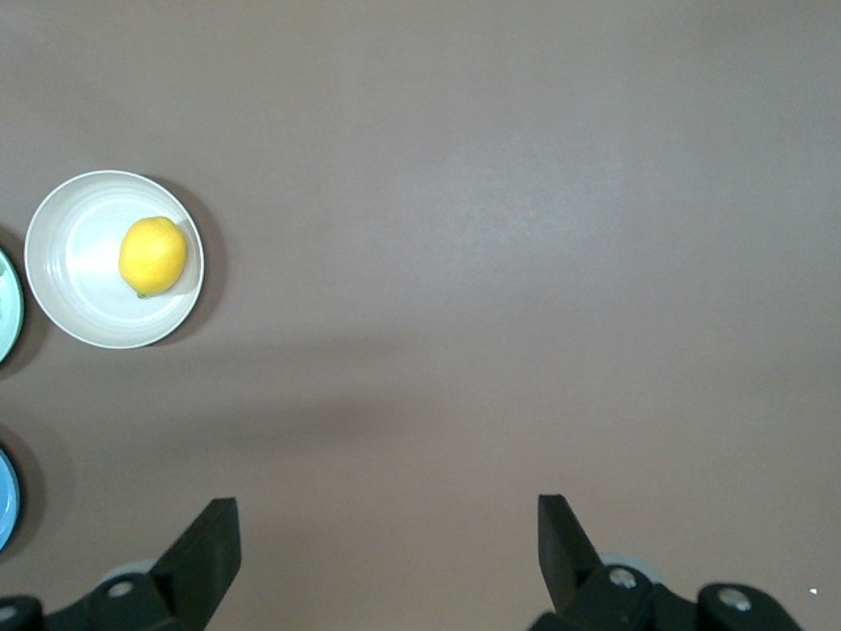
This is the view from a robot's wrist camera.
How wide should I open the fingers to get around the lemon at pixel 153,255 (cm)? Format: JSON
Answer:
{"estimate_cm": 7.9}
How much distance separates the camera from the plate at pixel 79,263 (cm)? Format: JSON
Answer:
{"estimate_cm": 58.1}
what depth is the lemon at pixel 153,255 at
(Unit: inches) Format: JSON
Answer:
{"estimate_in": 20.8}
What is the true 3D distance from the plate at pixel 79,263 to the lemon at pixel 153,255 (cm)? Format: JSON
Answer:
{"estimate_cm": 12.6}
